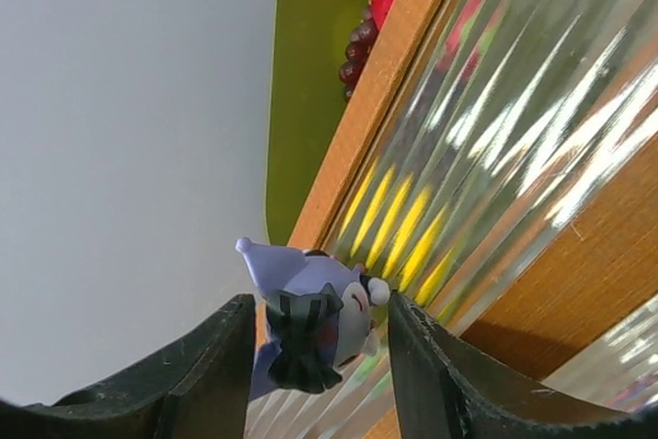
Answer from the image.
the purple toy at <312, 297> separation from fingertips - 1.3 cm
